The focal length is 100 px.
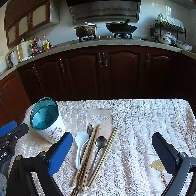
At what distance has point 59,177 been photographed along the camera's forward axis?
220 millimetres

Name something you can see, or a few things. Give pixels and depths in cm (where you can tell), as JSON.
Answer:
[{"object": "dark metal spoon", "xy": [100, 143], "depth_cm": 30.3}, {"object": "gold fork", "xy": [75, 192]}, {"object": "dark metal fork", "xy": [89, 129], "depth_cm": 36.9}, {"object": "white ceramic soup spoon", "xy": [80, 146], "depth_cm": 31.3}]

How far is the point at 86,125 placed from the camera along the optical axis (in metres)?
0.382

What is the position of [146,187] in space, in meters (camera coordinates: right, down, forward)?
(0.126, 0.245, 0.161)

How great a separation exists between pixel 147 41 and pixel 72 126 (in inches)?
35.94

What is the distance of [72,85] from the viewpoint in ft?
3.505

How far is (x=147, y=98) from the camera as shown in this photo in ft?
3.365

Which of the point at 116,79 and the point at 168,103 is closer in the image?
the point at 168,103

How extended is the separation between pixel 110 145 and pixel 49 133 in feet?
0.678

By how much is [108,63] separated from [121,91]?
33.9 cm

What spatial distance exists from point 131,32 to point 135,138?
1037mm

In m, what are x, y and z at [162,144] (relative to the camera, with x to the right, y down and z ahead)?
(0.060, 0.043, 0.071)

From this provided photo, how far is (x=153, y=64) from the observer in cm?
80.2

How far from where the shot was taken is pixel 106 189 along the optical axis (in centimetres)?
18.0

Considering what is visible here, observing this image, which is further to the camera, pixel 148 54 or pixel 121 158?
pixel 148 54

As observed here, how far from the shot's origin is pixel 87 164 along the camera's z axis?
25.0 centimetres

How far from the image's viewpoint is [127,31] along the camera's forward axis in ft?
2.712

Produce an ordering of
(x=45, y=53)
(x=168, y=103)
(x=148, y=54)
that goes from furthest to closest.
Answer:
(x=45, y=53), (x=148, y=54), (x=168, y=103)
